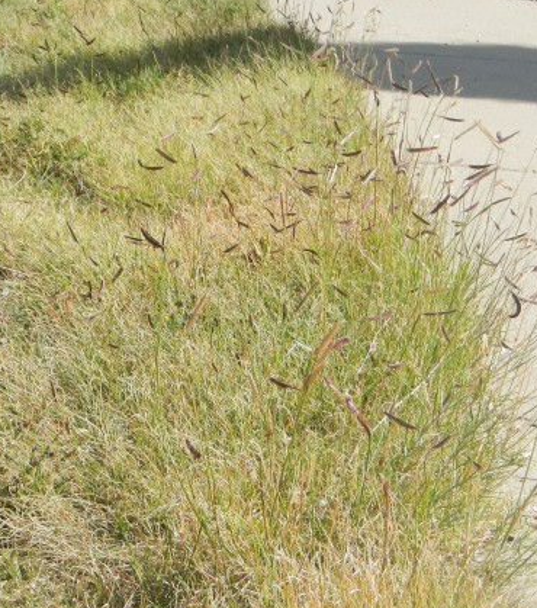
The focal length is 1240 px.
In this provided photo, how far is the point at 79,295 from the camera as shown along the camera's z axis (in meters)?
4.21

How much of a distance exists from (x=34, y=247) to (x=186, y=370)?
132cm

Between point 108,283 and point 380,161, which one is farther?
point 380,161

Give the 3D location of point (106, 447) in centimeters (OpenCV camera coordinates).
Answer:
(-43, 38, 327)

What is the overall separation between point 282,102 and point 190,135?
62 centimetres

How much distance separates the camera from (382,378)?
348cm

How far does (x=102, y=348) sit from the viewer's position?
3.71 metres

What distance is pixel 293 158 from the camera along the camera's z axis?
5.27 meters

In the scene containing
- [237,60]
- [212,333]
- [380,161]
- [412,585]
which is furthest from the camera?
[237,60]

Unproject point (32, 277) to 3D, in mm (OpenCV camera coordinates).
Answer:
(-837, -93, 4384)

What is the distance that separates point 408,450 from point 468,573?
1.67 ft

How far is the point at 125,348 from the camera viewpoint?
12.1 ft

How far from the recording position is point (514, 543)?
2.99 meters

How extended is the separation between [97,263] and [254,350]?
984 mm

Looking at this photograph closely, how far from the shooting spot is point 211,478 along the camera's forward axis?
2971 mm

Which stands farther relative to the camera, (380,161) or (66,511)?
(380,161)

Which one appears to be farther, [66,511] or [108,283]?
[108,283]

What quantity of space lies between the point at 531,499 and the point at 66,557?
1.20 meters

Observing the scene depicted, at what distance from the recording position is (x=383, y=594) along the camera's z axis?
251 cm

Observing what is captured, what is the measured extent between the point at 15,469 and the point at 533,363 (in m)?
1.83

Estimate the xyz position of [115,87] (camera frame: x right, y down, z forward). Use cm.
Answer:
(-82, -116, 671)

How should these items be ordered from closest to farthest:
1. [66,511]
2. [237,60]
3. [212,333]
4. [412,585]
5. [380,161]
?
[412,585]
[66,511]
[212,333]
[380,161]
[237,60]

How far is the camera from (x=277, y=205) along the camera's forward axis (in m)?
4.74
